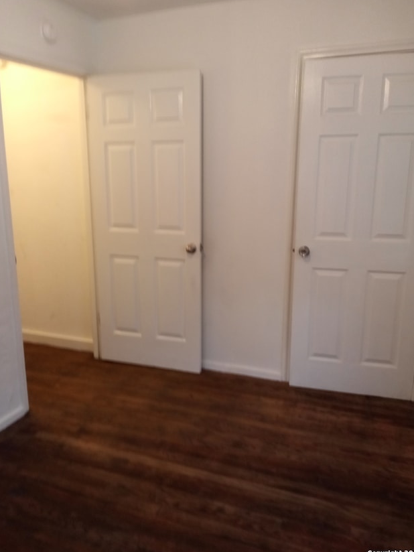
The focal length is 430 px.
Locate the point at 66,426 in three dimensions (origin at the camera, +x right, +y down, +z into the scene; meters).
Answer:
(-0.81, 0.86, 2.48)

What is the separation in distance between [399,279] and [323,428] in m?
1.01

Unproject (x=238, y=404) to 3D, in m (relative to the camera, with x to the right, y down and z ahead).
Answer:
(0.20, 0.81, 2.72)

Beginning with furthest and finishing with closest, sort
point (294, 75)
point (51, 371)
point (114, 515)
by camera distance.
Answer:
point (51, 371) > point (294, 75) > point (114, 515)

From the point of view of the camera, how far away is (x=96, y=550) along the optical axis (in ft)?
5.43

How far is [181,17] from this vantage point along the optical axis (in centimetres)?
277

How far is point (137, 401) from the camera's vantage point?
2.75 meters

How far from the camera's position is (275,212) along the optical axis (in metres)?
2.81

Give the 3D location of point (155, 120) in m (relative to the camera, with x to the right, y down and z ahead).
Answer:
(-0.34, -1.03, 2.85)

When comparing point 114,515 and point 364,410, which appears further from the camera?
point 364,410

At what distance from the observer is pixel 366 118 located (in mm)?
2487

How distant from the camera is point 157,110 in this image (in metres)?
2.83

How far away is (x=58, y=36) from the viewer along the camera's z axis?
2657 mm

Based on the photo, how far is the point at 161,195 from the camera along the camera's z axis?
2948 mm

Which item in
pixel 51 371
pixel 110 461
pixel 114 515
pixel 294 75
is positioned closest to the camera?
pixel 114 515

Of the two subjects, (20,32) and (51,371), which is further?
(51,371)

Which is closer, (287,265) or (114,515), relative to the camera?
(114,515)

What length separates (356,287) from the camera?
8.87ft

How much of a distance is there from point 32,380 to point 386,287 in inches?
96.9

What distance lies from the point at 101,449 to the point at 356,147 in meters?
2.22

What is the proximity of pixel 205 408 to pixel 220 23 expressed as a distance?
2403 mm

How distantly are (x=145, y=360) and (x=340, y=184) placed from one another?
1.85 meters

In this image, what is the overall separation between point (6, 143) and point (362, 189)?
8.95ft
